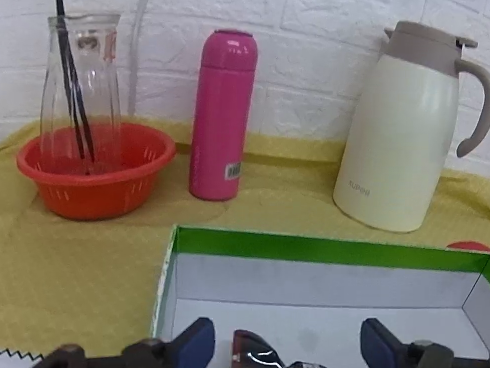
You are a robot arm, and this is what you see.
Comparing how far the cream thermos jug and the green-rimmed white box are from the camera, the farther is the cream thermos jug.
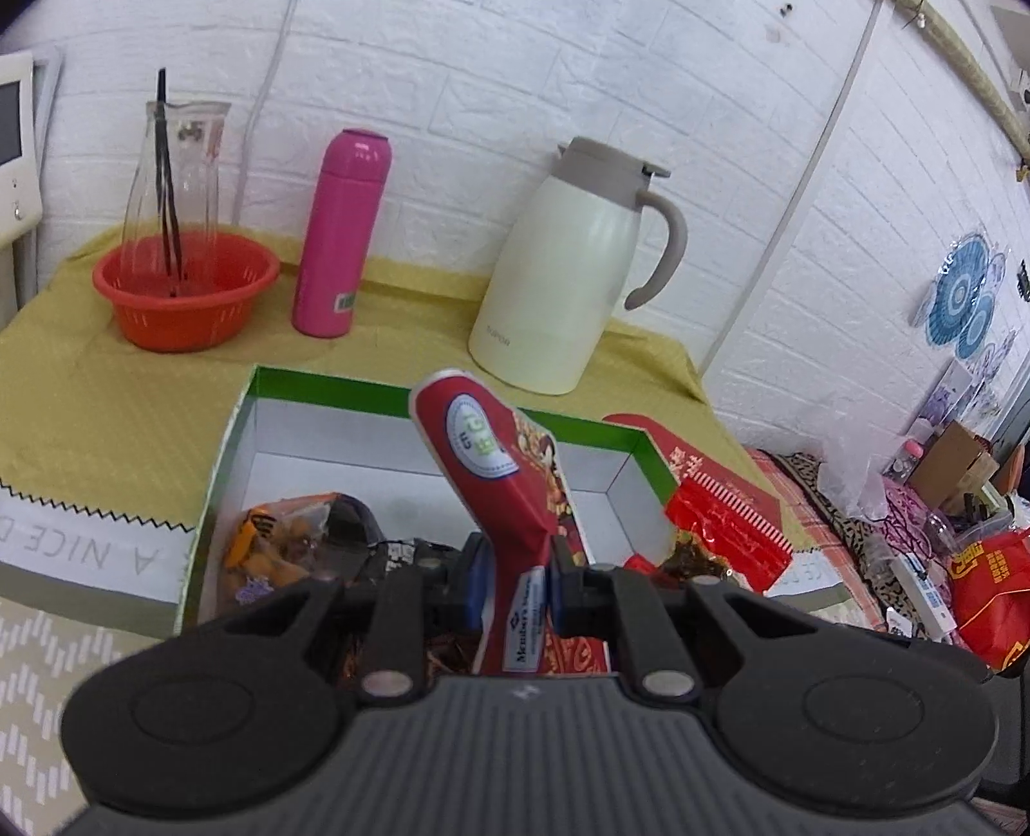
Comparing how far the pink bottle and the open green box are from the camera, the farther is the pink bottle.
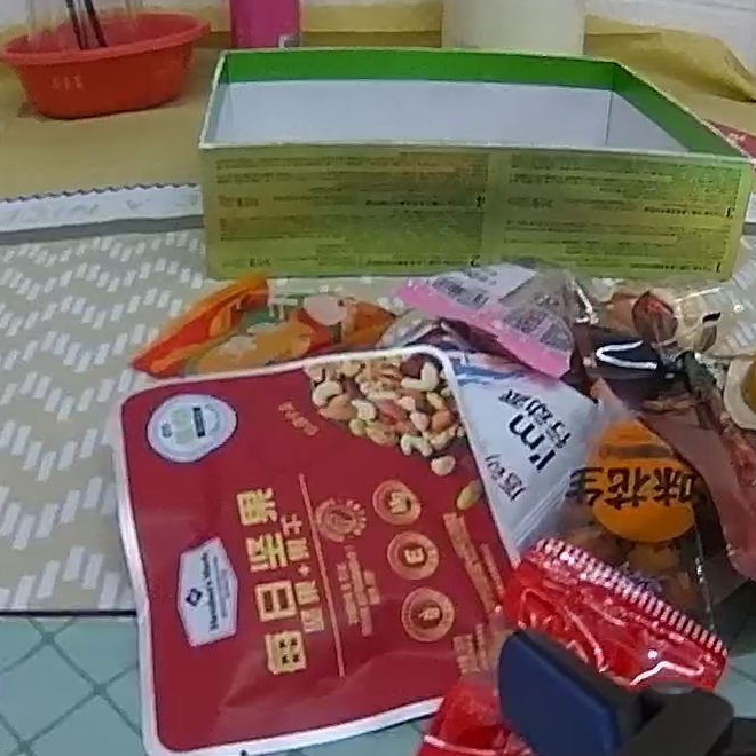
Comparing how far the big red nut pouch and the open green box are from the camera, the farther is the open green box.
